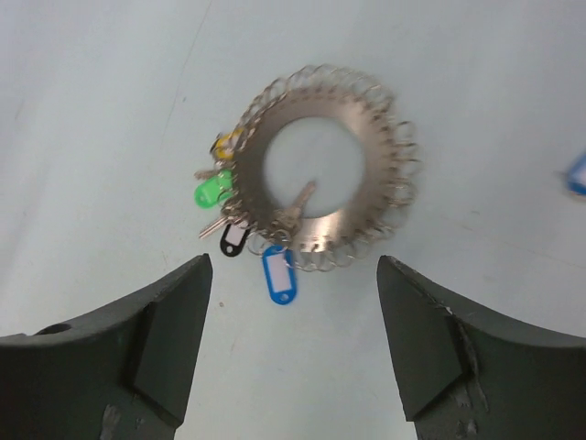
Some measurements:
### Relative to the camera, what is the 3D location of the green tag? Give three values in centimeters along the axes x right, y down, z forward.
(-7.9, -2.7, 32.9)

